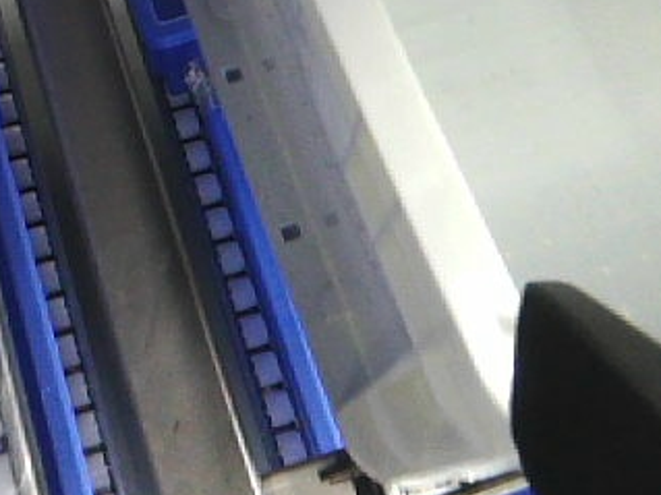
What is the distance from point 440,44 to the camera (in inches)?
17.91

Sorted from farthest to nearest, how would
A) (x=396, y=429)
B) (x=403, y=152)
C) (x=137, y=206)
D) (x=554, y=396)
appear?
(x=137, y=206) > (x=396, y=429) > (x=403, y=152) > (x=554, y=396)

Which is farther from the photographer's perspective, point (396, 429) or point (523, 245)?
point (523, 245)

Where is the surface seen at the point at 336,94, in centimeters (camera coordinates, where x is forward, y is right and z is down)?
(24.5, 0.2, -3.6)

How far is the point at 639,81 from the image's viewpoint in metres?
0.46

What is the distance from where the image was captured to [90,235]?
415mm

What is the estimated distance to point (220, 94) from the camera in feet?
1.45

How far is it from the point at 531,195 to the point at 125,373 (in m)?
0.18

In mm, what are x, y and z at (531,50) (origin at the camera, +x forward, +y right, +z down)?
(456, 87, -86)

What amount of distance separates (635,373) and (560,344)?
0.50 inches

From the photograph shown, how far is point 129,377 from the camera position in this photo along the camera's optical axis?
40.5 centimetres

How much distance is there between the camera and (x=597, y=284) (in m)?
0.44

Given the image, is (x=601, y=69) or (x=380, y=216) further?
(x=601, y=69)

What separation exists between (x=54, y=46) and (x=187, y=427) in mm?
173

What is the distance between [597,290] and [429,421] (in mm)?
180

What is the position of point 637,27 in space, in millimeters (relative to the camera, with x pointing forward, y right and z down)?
(463, 133, -97)

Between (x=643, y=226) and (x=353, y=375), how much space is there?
0.496ft

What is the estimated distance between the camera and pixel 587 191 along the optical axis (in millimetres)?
445

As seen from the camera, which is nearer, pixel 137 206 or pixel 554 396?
pixel 554 396

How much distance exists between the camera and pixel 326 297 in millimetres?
417

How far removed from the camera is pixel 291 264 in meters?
0.42

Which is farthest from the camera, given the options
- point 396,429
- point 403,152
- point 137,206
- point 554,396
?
point 137,206

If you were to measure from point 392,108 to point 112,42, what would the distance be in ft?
0.81
